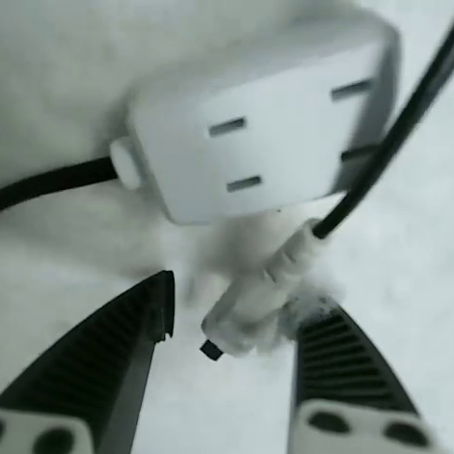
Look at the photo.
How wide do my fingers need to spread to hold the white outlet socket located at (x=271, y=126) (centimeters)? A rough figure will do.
3 cm
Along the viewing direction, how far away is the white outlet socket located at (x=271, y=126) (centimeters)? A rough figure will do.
8 cm
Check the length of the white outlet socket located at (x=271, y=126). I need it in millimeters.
56 mm
